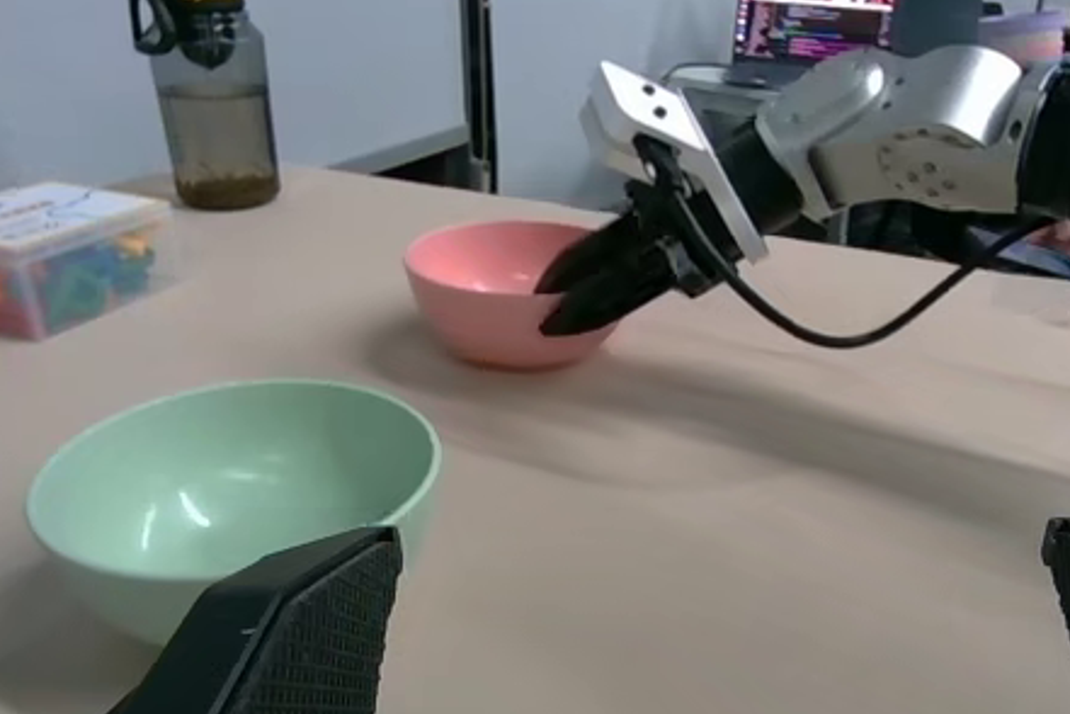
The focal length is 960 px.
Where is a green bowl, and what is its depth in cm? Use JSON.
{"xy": [214, 479], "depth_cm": 37.0}
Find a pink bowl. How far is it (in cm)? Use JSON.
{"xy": [457, 261], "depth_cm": 54.9}
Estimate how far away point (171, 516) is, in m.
0.355
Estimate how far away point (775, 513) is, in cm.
40.9
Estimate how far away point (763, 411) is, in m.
0.491
